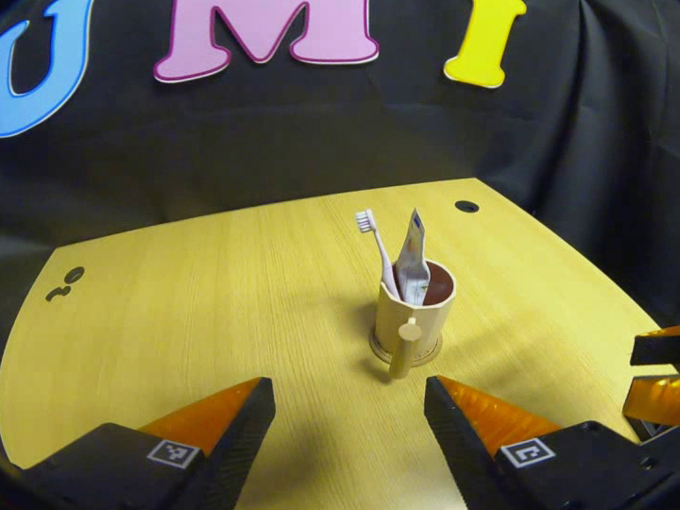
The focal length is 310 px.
what is distance of the wooden desktop at (199, 319) to the camera
Give it in cm. Reply in plain English.
Answer:
Looking through the camera, the wooden desktop at (199, 319) is about 37.5cm away.
Estimate, in the real 3D scene, the distance from pixel (255, 466) to the toothpaste tube at (413, 261). Give it in cm. Reply in plain English.
Answer:
The distance separating pixel (255, 466) and the toothpaste tube at (413, 261) is roughly 29.1cm.
How far does the toothpaste tube at (413, 261) lie from the point of view of this shot (cm)? Reply in plain English.
Answer:
The range from the camera to the toothpaste tube at (413, 261) is 29.8cm.
In the actual world, the beige cup at (413, 312) is how far from the round coaster at (381, 351) (cm)? Reply in plain English.
Answer:
The vector from the beige cup at (413, 312) to the round coaster at (381, 351) has a length of 9.7cm.
